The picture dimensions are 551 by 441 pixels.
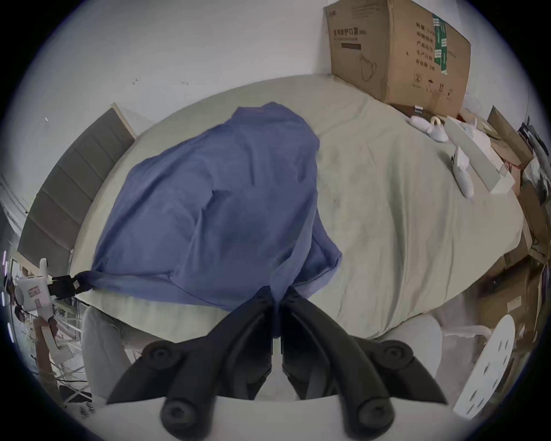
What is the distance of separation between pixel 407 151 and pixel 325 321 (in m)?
0.386

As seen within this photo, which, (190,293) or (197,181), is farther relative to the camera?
(197,181)

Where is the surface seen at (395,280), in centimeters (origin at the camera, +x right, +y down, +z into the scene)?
(14.8, 7.3, 15.6)

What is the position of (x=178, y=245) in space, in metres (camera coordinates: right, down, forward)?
(-0.150, 0.037, 0.223)

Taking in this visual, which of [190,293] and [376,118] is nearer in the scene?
[190,293]

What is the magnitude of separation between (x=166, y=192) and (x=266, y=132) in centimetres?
25.9

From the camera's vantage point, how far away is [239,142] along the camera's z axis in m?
0.330

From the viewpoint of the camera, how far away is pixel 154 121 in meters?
0.846

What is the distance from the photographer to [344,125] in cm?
32.8

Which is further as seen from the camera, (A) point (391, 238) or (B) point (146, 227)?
(B) point (146, 227)

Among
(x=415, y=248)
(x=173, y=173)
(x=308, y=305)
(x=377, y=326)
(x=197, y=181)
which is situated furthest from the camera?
(x=173, y=173)

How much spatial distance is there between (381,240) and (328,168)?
147 mm

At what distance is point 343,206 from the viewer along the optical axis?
0.219 m

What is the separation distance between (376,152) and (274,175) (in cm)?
21.3

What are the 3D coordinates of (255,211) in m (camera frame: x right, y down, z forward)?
(-0.028, -0.013, 0.225)

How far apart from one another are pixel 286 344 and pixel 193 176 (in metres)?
0.334

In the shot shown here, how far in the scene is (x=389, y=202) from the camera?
209 millimetres

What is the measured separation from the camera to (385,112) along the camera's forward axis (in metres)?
0.361

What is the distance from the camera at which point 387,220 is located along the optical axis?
19.5 cm

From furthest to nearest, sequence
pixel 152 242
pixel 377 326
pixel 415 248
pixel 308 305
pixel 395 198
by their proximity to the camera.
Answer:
pixel 152 242, pixel 395 198, pixel 415 248, pixel 377 326, pixel 308 305

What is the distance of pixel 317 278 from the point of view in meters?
0.169

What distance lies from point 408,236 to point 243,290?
0.229 m

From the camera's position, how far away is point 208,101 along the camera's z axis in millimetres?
704
